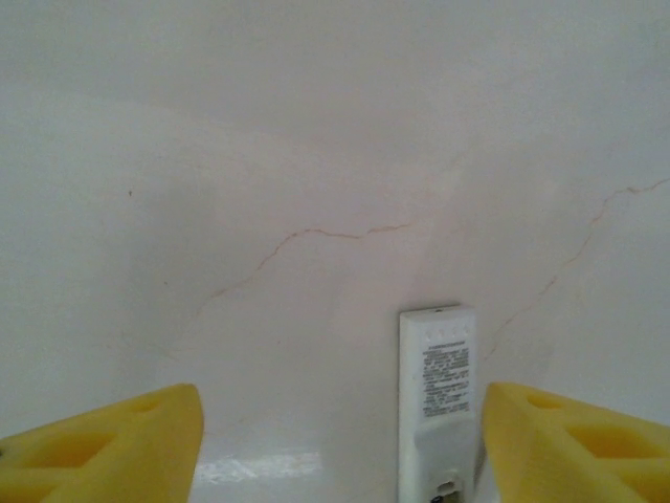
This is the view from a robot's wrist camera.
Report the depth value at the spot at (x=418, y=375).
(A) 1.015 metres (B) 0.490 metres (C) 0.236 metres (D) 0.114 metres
C

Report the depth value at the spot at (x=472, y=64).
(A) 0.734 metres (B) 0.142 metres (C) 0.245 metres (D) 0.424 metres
C

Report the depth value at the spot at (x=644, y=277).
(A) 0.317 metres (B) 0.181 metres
A

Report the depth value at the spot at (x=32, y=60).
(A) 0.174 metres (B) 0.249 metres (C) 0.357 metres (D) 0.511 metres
A

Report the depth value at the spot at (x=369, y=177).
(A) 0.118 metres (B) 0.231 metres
B

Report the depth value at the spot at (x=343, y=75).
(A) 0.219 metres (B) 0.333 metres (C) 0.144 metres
A

